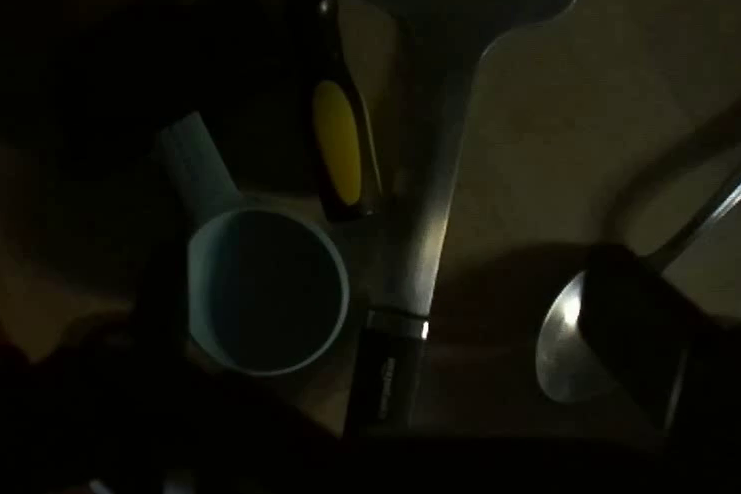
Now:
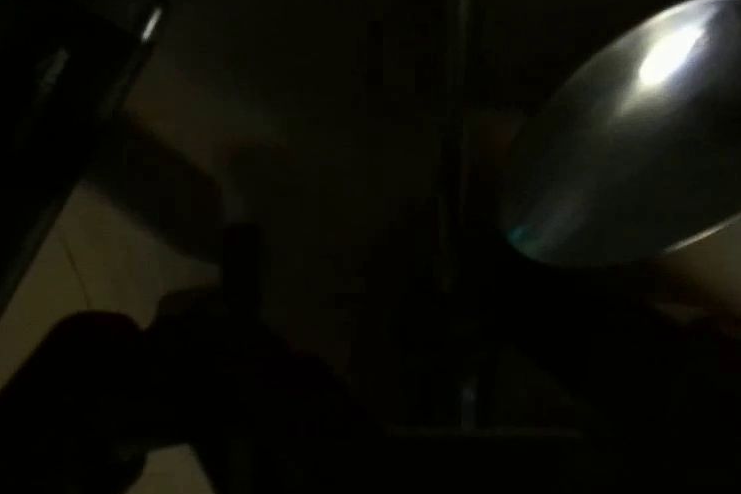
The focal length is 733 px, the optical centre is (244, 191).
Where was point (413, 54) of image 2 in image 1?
[474, 328]
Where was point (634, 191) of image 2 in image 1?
[599, 363]
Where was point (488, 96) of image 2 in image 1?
[516, 337]
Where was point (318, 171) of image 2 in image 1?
[449, 395]
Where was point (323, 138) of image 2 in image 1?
[445, 378]
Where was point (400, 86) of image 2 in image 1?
[473, 343]
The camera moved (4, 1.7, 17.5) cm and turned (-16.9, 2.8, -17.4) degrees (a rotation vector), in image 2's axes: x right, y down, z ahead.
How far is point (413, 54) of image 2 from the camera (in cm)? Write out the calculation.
Match in image 1: (474, 328)
Lens distortion: small
Corrected for the turn = (474, 328) rotated by (16.9, -2.8, 17.4) degrees = (413, 168)
Shift in y = 168 - 54 = 114 px
Pixels from centre = 168 - 191 = -23 px
Depth = (focal length × move down - pixels from centre × move ahead) / shift = (733 × 1.7 - (-23) × 17.5) / 114 = (1246.1 - (-402.5)) / 114 = 1648.6 / 114 = 14.5 cm
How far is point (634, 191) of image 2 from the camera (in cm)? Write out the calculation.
Match in image 1: (599, 363)
Lens distortion: small
Corrected for the turn = (599, 363) rotated by (16.9, -2.8, 17.4) degrees = (511, 232)
Shift in x = 511 - 634 = -123 px
Pixels from centre = 511 - 244 = 267 px
Depth = (focal length × move right - pixels from centre × move ahead) / shift = (733 × 4 - 267 × 17.5) / (-123) = (2932 - 4672.5) / (-123) = -1740.5 / (-123) = 14.2 cm
